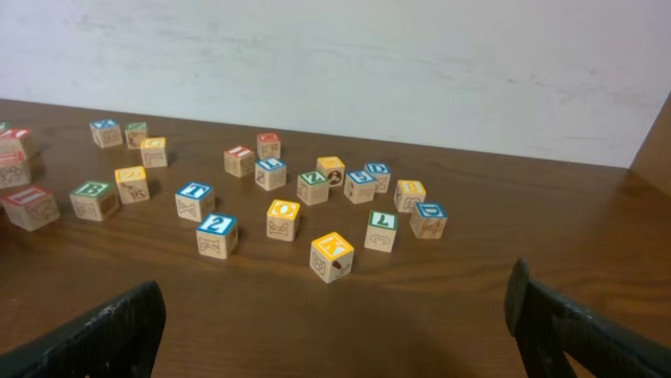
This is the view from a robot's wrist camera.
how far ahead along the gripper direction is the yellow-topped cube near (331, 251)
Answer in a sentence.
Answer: Depth-wise, along the approach, the yellow-topped cube near (331, 251) lies in front of the fingers by 18.6 cm.
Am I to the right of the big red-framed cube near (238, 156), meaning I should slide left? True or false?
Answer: True
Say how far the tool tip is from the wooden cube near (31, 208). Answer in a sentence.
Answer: The distance from the fingertips to the wooden cube near (31, 208) is 37.4 cm.
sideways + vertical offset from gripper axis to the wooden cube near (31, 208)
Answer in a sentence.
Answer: The alignment correction needed for the wooden cube near (31, 208) in the gripper's frame is 29.4 cm left and 8.3 cm down.
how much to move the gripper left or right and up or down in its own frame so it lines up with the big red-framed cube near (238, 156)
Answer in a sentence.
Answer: The in-plane displacement from the gripper axis to the big red-framed cube near (238, 156) amounts to 12.6 cm left and 7.8 cm down.
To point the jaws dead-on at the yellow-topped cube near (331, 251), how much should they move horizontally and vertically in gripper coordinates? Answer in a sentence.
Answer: The alignment correction needed for the yellow-topped cube near (331, 251) in the tool frame is 0.2 cm left and 11.0 cm down.
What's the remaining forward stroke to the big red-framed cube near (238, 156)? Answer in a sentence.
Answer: The forward offset of the big red-framed cube near (238, 156) from the gripper's fingertips along the approach axis is 35.2 cm.
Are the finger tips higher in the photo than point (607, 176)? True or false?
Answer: False.
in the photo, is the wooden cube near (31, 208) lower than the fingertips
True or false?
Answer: False.
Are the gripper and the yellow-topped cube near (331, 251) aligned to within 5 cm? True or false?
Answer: False
